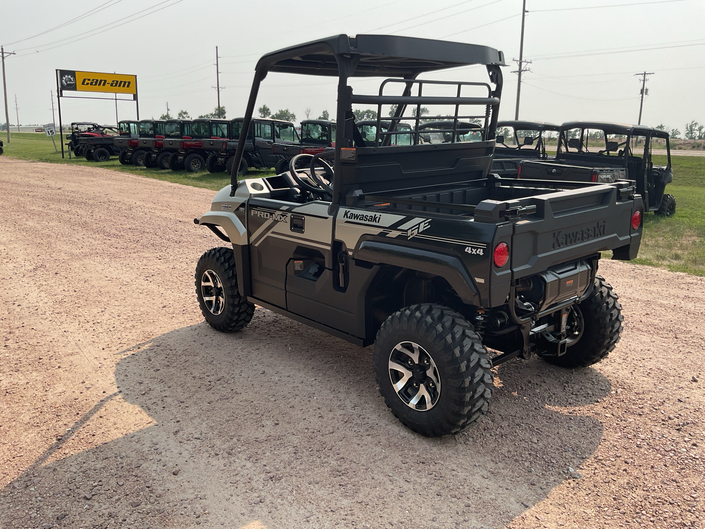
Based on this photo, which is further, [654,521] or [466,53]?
[466,53]

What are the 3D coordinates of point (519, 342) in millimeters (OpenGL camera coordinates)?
(1091, -514, -3762)

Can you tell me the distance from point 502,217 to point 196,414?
2.28m

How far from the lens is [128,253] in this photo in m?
8.07

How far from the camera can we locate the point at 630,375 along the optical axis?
4.25 m

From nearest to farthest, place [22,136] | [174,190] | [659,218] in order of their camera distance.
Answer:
[659,218] → [174,190] → [22,136]

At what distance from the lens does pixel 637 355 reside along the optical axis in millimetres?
4602

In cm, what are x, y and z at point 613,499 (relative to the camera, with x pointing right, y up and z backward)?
(131, -117, -288)

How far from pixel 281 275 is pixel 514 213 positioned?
2017 millimetres

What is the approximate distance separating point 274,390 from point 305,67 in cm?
252

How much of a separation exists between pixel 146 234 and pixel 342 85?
265 inches

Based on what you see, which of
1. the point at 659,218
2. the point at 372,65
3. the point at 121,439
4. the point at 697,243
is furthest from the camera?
the point at 659,218

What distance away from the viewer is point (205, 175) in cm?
1995

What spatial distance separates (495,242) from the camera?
114 inches

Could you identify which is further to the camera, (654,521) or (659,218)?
(659,218)

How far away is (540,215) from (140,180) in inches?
676

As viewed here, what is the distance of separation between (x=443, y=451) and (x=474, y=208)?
1.40m

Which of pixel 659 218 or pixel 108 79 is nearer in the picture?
pixel 659 218

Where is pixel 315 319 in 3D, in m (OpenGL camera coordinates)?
(-0.27, -0.40, -4.18)

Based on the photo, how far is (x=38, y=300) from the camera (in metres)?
5.98

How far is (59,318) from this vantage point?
5449mm

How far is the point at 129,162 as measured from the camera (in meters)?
26.1

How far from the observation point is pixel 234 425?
3.56 meters
